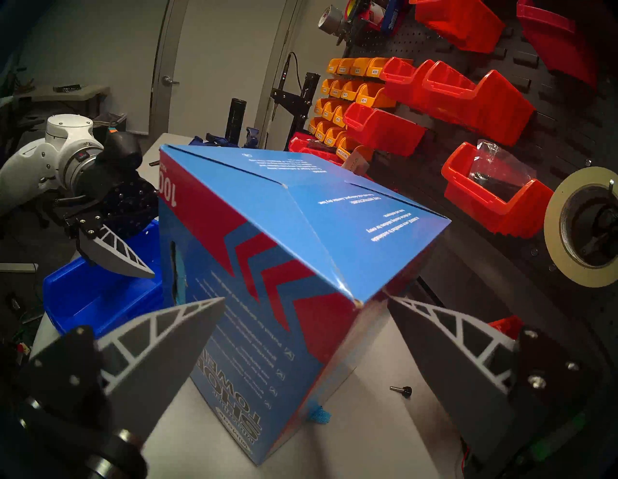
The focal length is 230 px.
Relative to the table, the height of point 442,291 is 8.9 cm.
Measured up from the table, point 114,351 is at 22.8 cm.
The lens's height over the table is 30.0 cm.
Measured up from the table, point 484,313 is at 12.1 cm.
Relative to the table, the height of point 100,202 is 15.7 cm.
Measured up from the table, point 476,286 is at 14.1 cm.
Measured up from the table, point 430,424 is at 0.0 cm.
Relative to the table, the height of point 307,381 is 18.7 cm.
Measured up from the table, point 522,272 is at 20.2 cm.
